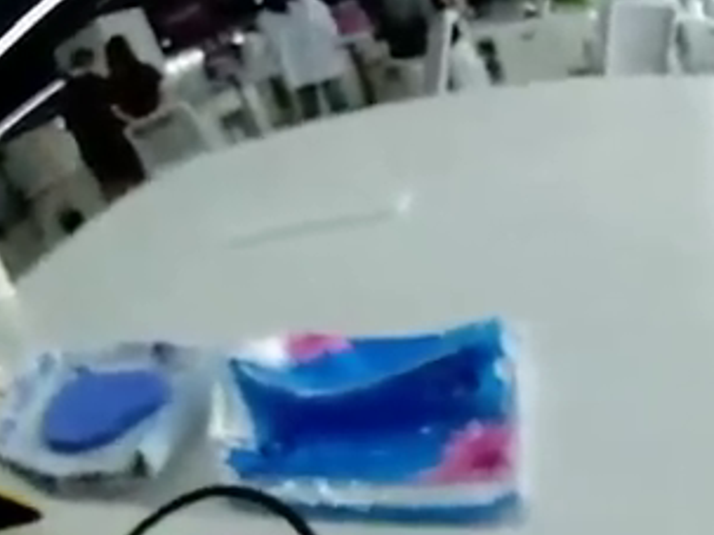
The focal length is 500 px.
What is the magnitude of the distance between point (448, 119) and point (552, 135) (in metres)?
0.232

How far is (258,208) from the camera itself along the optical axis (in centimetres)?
59.9

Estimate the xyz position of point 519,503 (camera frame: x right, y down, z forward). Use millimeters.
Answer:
(63, 83, 163)

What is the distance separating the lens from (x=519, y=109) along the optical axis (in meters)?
0.700

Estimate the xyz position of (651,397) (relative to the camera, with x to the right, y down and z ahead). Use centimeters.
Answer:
(13.3, 4.9, 18.9)

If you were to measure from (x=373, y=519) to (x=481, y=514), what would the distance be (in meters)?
0.043

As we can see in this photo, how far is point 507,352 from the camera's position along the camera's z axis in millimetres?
190

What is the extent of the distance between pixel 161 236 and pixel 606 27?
139.4 centimetres

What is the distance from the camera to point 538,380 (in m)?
0.220

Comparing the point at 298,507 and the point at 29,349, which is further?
the point at 29,349

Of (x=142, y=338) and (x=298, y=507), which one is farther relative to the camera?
(x=142, y=338)

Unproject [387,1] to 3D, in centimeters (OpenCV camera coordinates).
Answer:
(20.3, -141.4, 236.4)

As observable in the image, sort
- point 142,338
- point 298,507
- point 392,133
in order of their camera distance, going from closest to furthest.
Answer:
point 298,507
point 142,338
point 392,133

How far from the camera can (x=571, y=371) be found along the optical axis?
219 millimetres

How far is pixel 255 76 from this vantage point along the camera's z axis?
346.5 cm

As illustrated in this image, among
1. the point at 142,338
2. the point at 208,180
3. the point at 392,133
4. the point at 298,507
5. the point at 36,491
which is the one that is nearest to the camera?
the point at 298,507

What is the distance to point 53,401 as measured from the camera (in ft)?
1.002

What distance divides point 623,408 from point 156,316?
1.191 ft

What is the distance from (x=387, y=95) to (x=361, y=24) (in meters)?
0.551

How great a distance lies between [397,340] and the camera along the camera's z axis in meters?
0.266

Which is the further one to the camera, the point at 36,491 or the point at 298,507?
the point at 36,491

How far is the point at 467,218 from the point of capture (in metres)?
0.398

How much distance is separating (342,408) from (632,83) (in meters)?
0.835
